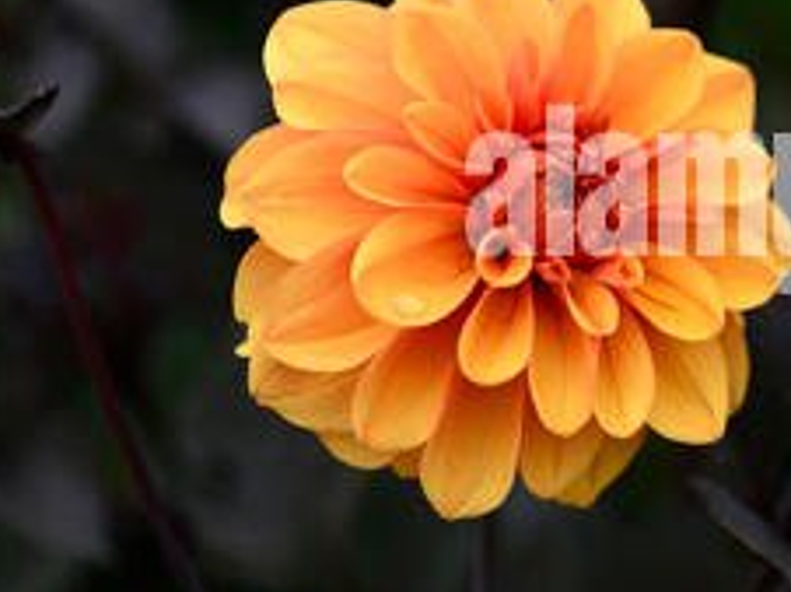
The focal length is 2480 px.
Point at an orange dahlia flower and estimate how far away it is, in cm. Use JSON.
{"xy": [467, 229], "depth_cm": 42.6}
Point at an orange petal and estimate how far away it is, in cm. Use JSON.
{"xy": [309, 194], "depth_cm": 42.0}
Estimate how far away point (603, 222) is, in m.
0.430
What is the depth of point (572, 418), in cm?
41.2
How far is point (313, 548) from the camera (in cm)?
60.4
